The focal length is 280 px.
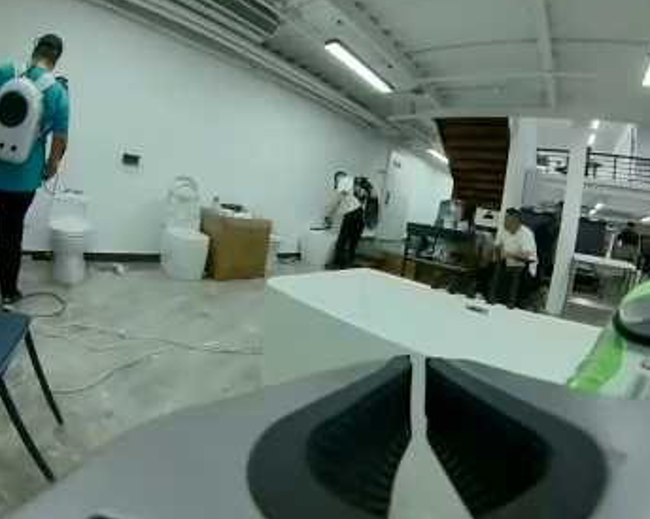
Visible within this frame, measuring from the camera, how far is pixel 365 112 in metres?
4.365

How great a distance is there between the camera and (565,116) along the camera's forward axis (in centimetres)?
252.5

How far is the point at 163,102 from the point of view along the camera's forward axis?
290.3cm

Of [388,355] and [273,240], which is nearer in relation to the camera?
[388,355]

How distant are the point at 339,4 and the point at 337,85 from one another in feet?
6.980

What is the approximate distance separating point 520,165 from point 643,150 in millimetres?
6026

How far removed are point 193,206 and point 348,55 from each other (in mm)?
2359

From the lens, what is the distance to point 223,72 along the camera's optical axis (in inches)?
126.42

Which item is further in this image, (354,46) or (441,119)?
(441,119)

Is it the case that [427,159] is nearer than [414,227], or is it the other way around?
[414,227]

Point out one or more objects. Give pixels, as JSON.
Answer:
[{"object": "person", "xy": [10, 170]}]

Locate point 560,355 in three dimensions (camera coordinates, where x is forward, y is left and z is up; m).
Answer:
(0.930, -0.955, -0.457)

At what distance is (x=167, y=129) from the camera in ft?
9.946

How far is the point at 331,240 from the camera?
14.702ft

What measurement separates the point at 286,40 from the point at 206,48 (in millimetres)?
983

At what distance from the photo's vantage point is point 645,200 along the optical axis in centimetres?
467.9

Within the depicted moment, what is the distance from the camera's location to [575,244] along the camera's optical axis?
2.796 meters

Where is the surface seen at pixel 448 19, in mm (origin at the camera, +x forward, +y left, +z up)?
(2002, -1055, 2338)
